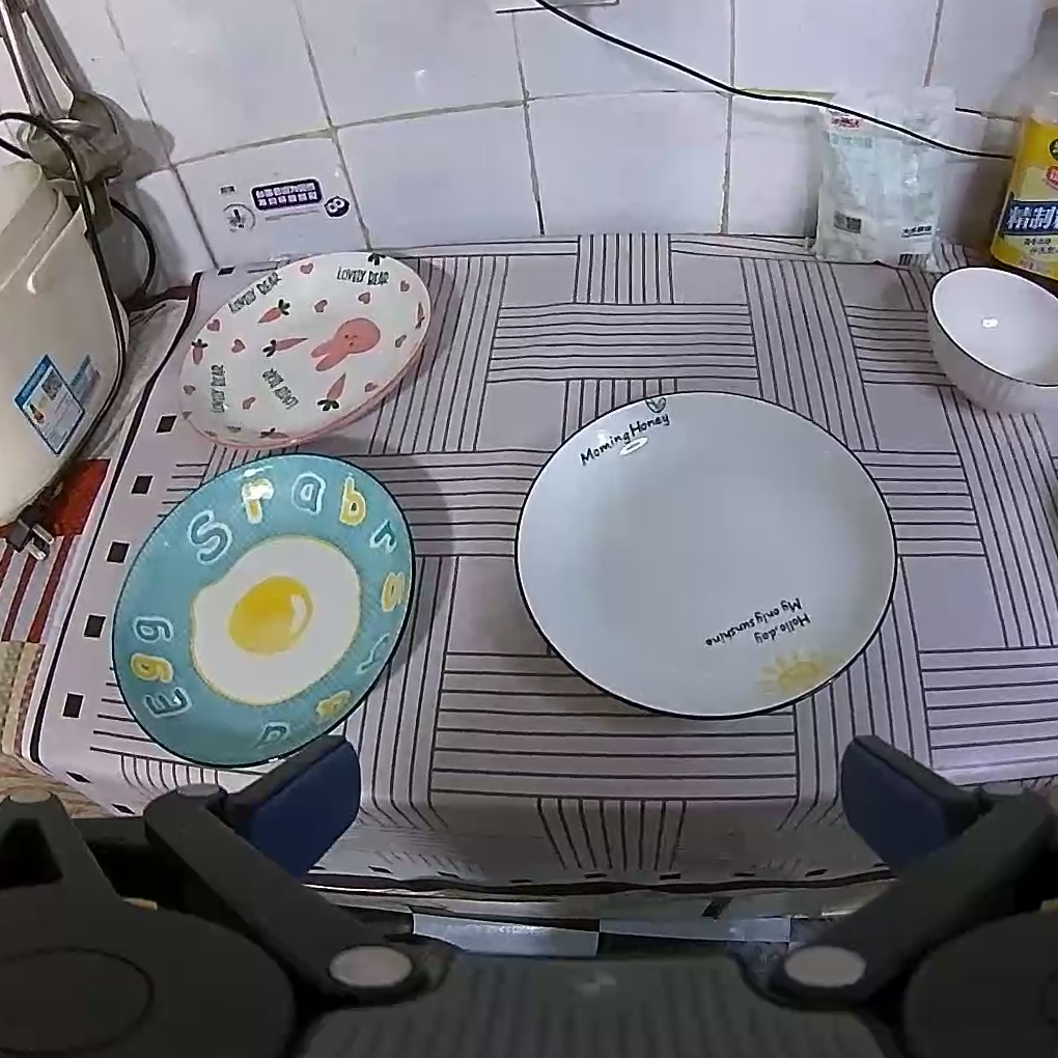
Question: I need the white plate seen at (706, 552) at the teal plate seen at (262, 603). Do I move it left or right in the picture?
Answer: Left

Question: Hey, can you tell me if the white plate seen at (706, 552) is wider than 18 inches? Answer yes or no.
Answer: No

